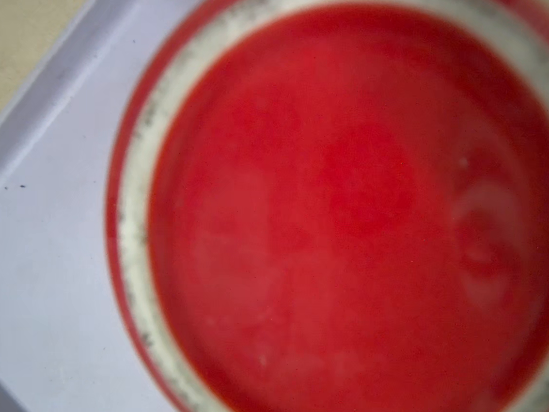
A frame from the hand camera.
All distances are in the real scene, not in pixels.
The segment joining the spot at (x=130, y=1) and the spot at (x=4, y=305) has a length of 15 cm.
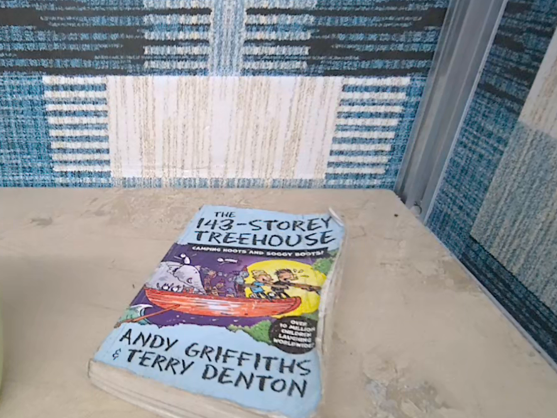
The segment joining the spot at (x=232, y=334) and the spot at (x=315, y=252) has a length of 10 cm.
